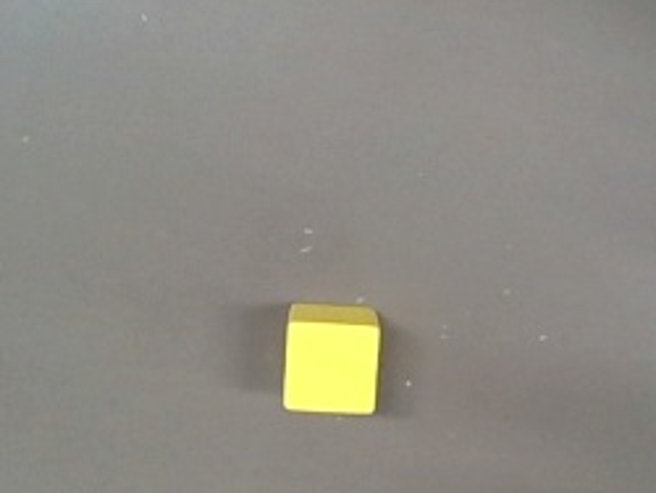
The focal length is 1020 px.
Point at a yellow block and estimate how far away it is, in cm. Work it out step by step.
Position in the image: (329, 339)
Edge pixels: (329, 413), (334, 308)
Apparent span = √((334 - 329)² + (413 - 308)²) = 105 px
True span ≈ 5.6 cm
Depth = focal length · true span / apparent span = 1020 · 5.6 / 105 = 54.4 cm
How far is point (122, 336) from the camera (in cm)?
59.0
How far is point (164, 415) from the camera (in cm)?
59.8
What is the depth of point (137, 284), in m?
0.59
